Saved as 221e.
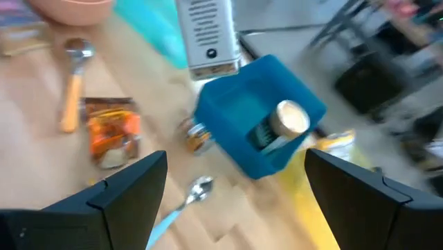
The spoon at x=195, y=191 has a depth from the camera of thirty-three centimetres.
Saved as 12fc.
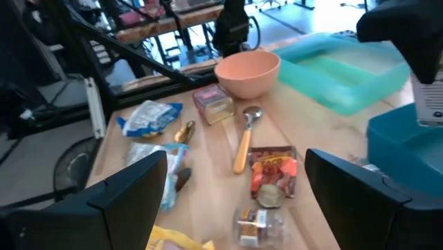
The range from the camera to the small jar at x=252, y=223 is twenty-five centimetres.
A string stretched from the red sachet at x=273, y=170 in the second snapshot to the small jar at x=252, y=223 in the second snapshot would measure ten centimetres.
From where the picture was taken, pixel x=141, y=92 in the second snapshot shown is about sixty-five centimetres away.
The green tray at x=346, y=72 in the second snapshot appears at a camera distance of fifty-four centimetres.
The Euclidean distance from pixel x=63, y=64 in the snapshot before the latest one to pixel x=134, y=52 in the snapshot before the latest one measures twelve centimetres.
